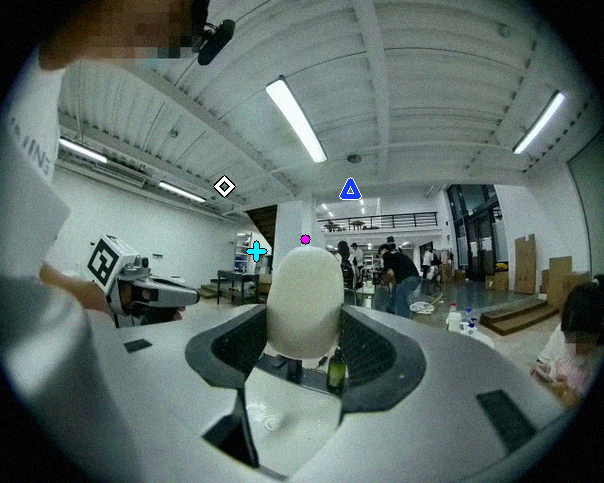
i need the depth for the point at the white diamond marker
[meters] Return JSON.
{"estimate_m": 3.13}

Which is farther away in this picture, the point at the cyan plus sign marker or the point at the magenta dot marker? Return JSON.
{"estimate": "point at the cyan plus sign marker"}

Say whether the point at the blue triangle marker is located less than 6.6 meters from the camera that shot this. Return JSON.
{"estimate": true}

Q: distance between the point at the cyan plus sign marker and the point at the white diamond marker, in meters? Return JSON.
{"estimate_m": 2.78}

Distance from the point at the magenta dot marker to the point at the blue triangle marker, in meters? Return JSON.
{"estimate_m": 1.35}

